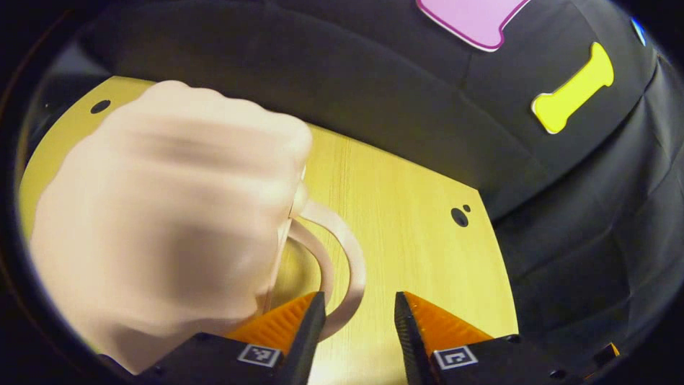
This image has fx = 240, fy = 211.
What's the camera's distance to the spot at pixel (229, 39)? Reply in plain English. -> Close to 0.225m.
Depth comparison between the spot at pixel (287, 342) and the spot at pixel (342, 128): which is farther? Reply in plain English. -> The spot at pixel (342, 128) is deeper.
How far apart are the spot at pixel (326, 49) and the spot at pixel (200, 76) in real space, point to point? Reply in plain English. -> That's roughly 0.222m.
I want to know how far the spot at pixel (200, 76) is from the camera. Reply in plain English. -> That's 0.288m.
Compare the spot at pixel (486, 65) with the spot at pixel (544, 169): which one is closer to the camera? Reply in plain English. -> The spot at pixel (486, 65) is closest.
